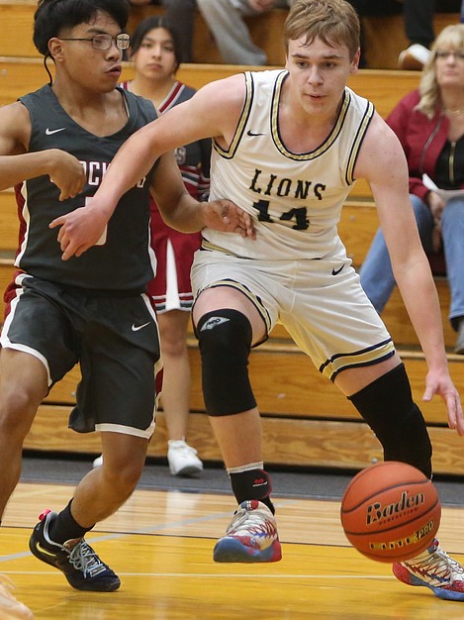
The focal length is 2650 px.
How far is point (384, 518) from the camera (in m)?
7.63
